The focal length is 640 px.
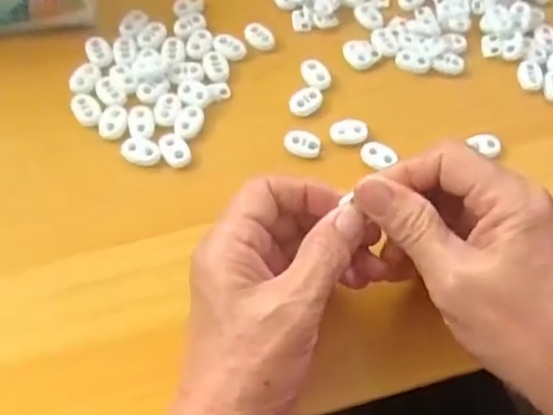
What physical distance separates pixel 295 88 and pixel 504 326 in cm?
20.3

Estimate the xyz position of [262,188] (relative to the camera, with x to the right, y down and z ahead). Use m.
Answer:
(-0.007, -0.009, 0.295)

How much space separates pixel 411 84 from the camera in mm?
410

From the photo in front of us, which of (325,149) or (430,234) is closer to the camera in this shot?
(430,234)

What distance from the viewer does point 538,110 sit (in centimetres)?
40.6

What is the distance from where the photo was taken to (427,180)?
0.946 feet

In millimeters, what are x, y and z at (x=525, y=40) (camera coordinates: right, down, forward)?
(165, -111, 427)

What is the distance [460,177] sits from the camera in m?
0.282

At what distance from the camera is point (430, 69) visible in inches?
16.31

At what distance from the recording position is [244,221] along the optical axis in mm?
283

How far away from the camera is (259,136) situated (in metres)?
0.386

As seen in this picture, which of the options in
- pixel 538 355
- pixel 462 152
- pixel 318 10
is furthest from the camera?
pixel 318 10

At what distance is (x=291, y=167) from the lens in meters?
0.380

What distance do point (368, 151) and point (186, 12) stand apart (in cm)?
15.3

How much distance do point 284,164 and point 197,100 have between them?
6.5 centimetres

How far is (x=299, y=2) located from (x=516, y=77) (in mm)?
150

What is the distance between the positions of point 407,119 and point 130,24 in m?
0.186

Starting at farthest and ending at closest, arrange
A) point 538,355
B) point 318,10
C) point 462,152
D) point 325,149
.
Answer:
point 318,10
point 325,149
point 462,152
point 538,355

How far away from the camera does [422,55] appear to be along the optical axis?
415mm

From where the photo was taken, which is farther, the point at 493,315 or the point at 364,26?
the point at 364,26

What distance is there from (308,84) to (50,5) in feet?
0.539

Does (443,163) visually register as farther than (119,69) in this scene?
No

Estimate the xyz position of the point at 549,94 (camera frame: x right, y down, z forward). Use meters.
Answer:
(0.175, -0.072, 0.410)
